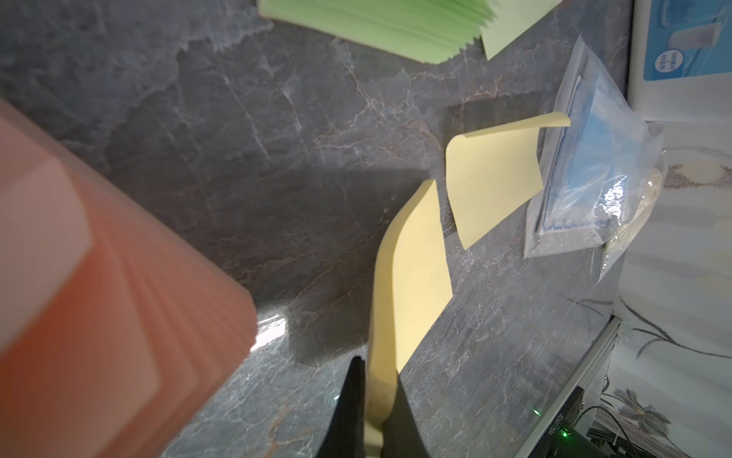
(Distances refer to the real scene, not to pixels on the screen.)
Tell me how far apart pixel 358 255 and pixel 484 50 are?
120 millimetres

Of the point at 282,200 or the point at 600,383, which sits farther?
the point at 600,383

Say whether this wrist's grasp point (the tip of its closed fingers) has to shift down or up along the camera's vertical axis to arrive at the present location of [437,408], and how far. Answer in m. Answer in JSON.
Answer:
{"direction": "down", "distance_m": 0.081}

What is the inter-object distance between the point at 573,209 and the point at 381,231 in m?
0.219

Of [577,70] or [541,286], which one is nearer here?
[577,70]

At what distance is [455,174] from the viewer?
143mm

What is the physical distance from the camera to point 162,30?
0.067 metres

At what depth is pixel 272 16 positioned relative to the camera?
80 millimetres

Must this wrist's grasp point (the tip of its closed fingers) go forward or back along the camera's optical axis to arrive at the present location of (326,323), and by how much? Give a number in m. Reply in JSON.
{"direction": "forward", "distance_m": 0.024}

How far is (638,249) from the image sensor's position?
0.508m

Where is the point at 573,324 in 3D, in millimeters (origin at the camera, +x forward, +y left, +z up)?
(370, -293, -132)

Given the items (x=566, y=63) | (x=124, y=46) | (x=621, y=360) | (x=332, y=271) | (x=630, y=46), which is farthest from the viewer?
(x=621, y=360)

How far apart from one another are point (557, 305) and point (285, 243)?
0.341m

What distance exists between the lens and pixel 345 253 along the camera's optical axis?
11.6cm

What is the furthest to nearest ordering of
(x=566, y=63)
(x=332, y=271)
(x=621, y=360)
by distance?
(x=621, y=360) > (x=566, y=63) > (x=332, y=271)

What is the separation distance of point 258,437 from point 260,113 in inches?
4.93

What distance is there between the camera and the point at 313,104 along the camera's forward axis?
0.093m

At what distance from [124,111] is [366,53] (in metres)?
0.079

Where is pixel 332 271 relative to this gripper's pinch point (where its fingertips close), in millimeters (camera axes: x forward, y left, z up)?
(19, 18, 32)

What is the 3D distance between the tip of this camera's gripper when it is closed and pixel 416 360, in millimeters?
82

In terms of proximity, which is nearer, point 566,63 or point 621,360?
point 566,63

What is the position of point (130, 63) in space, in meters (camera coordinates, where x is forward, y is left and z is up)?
(0.065, 0.061, 0.039)

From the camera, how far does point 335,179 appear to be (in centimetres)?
10.5

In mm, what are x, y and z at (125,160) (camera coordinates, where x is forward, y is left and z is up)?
(68, 66, 17)

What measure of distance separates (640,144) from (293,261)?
0.398 metres

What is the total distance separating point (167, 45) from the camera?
68mm

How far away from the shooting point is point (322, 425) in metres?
0.132
